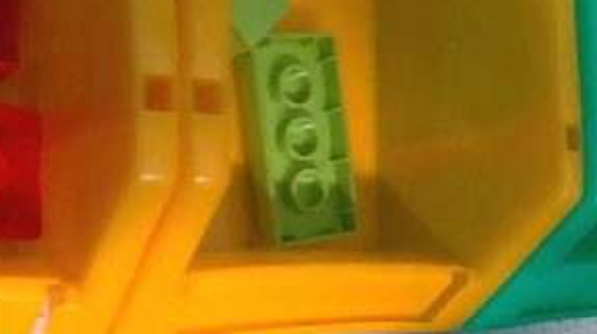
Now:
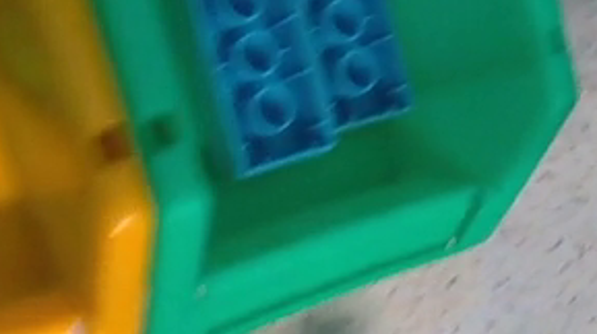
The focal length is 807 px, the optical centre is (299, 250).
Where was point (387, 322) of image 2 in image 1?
out of view
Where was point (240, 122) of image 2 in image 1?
hidden
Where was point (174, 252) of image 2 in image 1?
[573, 227]
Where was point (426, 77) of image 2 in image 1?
out of view
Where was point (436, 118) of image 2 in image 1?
out of view
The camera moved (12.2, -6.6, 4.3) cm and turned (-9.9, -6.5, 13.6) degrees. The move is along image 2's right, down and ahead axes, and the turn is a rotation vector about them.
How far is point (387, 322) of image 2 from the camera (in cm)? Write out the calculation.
Same point in image 1: out of view, so can't triangulate
Depth by eye ≈ 28.1 cm
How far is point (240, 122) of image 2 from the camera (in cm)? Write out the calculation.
Same point in image 1: hidden, so can't triangulate
Depth by eye ≈ 22.9 cm
